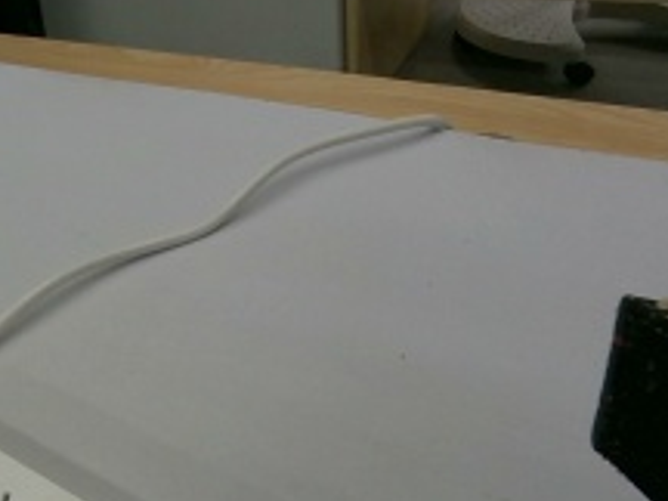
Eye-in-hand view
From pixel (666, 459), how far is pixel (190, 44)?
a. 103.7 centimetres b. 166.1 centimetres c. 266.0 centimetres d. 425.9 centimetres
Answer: b
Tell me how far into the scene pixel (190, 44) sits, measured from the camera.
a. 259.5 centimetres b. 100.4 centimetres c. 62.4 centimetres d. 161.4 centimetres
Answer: d
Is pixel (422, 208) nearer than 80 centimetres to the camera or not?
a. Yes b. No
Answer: a
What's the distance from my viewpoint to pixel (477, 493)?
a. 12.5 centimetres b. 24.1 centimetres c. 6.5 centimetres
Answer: b
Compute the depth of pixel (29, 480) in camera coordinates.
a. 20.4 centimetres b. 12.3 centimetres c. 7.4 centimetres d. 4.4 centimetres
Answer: a
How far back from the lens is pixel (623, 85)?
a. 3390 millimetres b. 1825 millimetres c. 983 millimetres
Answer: b
